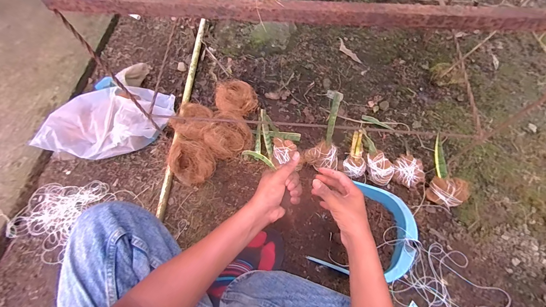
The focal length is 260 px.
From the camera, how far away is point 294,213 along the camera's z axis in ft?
2.38

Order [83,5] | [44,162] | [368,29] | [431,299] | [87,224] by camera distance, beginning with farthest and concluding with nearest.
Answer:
[368,29] → [44,162] → [431,299] → [87,224] → [83,5]

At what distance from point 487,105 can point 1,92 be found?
1.67 metres

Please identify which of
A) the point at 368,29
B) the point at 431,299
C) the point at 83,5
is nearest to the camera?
the point at 83,5

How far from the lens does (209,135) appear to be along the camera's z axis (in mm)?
758

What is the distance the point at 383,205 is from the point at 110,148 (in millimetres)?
809

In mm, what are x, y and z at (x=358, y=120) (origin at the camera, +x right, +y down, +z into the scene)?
(286, -111, 861)

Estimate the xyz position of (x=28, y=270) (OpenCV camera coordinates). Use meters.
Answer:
(-0.642, 0.306, 0.678)

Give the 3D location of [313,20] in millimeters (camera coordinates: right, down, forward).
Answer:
(62, -202, 393)

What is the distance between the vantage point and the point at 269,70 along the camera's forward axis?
37.36 inches

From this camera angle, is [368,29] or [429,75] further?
[368,29]

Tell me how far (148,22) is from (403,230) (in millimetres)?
1212

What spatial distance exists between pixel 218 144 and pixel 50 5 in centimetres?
44.5

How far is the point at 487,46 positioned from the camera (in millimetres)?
1011

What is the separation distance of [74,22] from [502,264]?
1628mm

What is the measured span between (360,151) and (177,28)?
2.806 ft

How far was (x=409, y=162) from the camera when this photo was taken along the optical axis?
757mm

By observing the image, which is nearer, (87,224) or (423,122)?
(87,224)

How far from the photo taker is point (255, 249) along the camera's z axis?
2.128 feet

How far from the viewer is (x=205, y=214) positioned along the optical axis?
733mm

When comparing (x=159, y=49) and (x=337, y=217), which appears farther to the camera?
(x=159, y=49)

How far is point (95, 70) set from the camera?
946mm

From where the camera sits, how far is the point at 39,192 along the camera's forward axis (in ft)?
2.44
